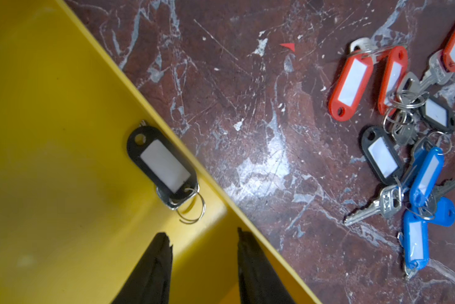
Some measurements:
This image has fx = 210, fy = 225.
left or right of the gripper, the blue tag @ (428, 174)? Tell me briefly.
=> My answer: right.
How much farther forward along the approach axis is the blue tag @ (428, 174) than the fingertips (meters)? Tell me briefly.
=> Estimated 0.07 m.
